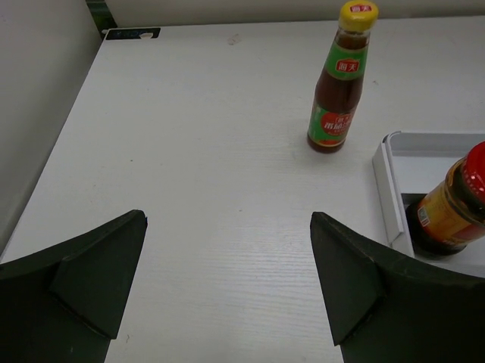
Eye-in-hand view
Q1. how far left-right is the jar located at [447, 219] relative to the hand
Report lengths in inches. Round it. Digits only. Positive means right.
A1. 8

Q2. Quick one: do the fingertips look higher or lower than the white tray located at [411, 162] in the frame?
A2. lower

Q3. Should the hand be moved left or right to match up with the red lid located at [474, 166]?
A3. right

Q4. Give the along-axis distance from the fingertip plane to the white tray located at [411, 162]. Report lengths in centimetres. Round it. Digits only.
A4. 19

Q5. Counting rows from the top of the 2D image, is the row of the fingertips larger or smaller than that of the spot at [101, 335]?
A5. smaller

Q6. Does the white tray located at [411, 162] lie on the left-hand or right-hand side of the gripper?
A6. right

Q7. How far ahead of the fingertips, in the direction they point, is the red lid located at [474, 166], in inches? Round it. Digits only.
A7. 3

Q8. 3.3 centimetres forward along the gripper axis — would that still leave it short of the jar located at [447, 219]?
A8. yes

